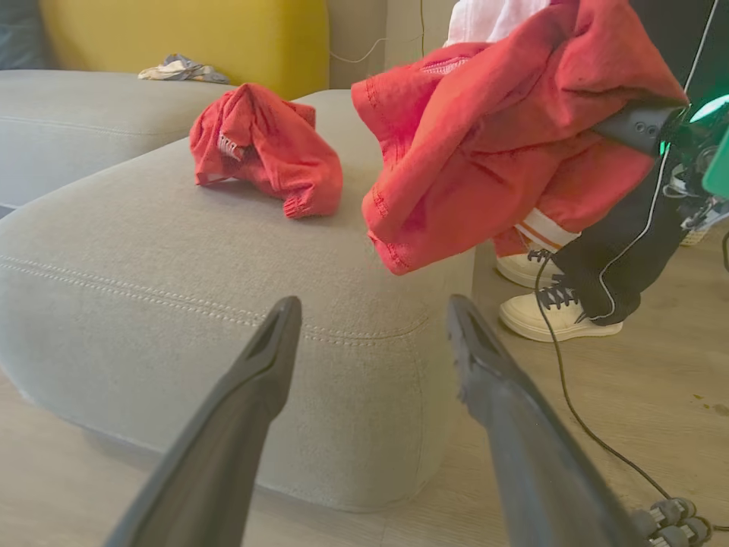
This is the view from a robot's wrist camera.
By my estimate, point (200, 73) is 108.9 cm from the camera.
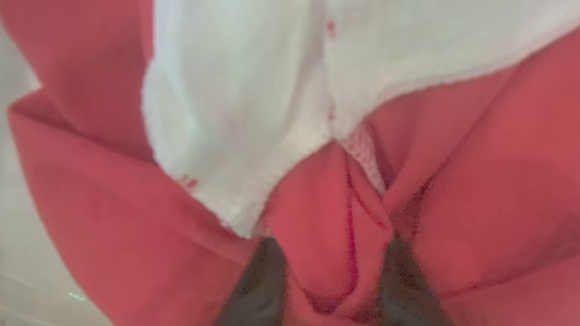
By my estimate, point (14, 320) is 14.4 cm from the camera.
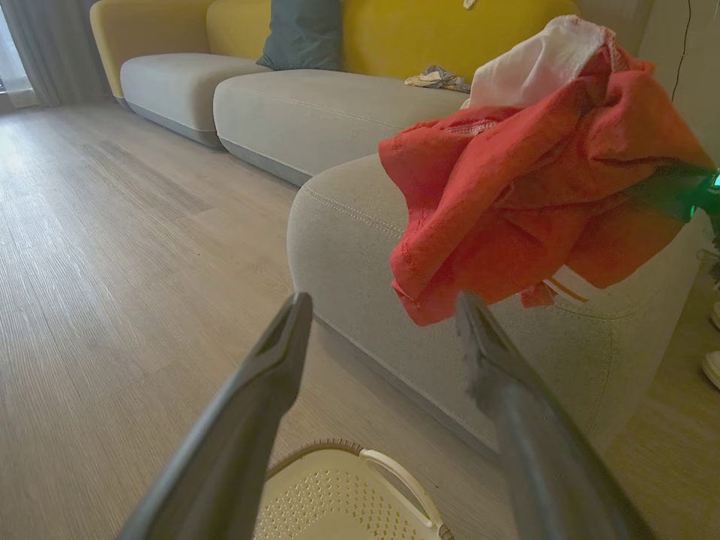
By my estimate, point (30, 145) is 195.5 cm from the camera.
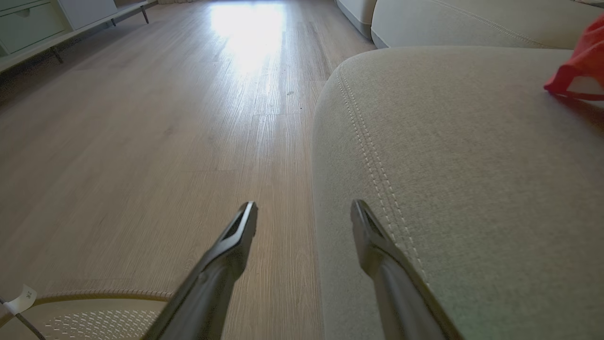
By my estimate, point (85, 97) is 102.4 cm from the camera.
